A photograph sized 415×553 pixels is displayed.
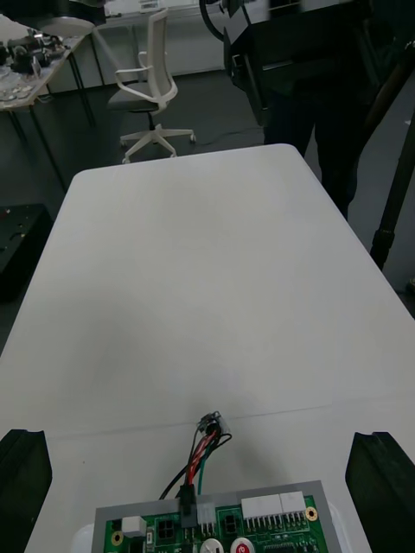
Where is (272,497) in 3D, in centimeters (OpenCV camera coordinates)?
(5.7, 17.8, 27.2)

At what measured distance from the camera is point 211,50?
14.192ft

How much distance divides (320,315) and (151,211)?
0.525 m

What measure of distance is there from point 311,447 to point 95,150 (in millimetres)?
3189

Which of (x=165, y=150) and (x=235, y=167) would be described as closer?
(x=235, y=167)

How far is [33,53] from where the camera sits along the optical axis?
100.45 inches

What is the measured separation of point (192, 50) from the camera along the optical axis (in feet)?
14.086

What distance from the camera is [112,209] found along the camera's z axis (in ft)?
3.095

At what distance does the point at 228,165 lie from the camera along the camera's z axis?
1.062 metres

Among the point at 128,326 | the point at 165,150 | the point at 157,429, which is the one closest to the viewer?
the point at 157,429

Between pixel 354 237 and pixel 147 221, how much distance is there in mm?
499

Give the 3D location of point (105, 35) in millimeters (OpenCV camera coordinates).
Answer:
(-1148, -2871, 3986)

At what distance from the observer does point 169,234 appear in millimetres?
829

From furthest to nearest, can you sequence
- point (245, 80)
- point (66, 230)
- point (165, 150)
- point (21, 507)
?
point (165, 150) → point (66, 230) → point (245, 80) → point (21, 507)

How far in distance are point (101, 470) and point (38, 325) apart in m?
0.321

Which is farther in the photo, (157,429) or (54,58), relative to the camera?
(54,58)

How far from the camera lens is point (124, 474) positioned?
450mm

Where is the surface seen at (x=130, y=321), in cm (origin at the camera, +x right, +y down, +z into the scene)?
(-13.7, 8.4, 64.1)

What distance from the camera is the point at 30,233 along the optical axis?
6.419 feet

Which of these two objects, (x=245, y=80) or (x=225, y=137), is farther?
(x=225, y=137)

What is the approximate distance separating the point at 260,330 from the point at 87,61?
479.5cm

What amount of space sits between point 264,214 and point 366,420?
0.525m

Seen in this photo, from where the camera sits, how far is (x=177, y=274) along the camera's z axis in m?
0.724
